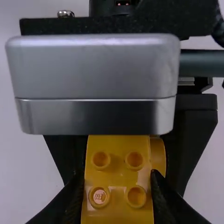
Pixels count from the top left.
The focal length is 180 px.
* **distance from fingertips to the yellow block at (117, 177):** 1.3 cm
